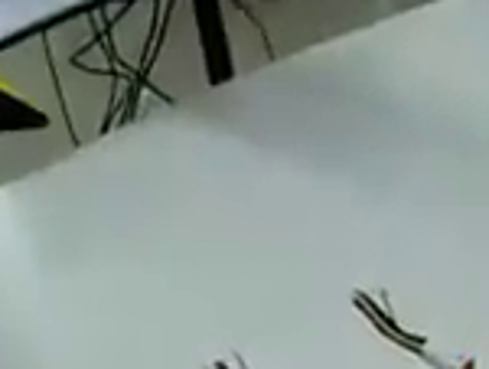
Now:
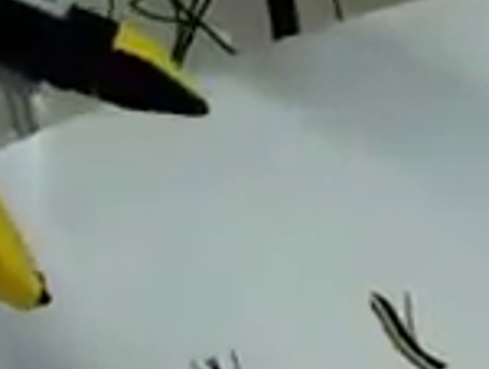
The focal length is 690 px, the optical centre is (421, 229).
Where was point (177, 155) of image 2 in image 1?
[149, 192]
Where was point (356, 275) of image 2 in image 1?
[335, 277]
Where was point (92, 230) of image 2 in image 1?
[80, 265]
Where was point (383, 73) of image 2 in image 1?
[324, 103]
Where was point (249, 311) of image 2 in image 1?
[243, 318]
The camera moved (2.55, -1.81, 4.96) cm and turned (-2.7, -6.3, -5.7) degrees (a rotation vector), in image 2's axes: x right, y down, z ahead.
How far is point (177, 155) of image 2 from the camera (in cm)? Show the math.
Match in image 1: (149, 192)
Lens distortion: too large to triangulate
Depth ≈ 49.0 cm
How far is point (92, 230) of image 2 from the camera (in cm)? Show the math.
Match in image 1: (80, 265)
Lens distortion: too large to triangulate
Depth ≈ 41.5 cm
